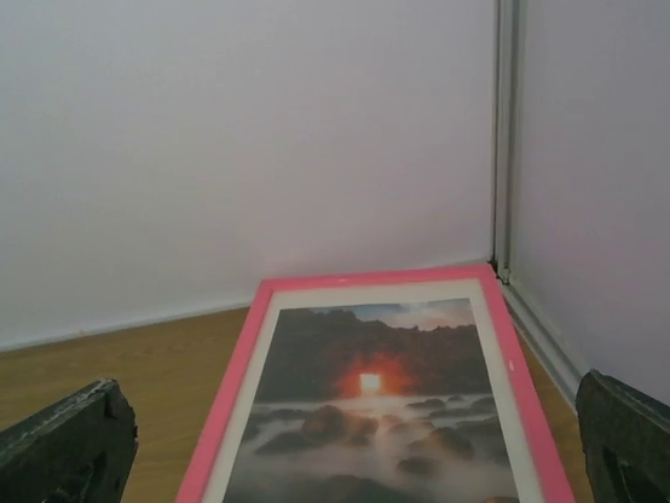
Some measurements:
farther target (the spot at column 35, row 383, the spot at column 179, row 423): the spot at column 35, row 383
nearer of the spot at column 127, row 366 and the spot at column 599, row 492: the spot at column 599, row 492
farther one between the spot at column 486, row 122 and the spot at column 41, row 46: the spot at column 486, row 122
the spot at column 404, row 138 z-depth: 0.613 m
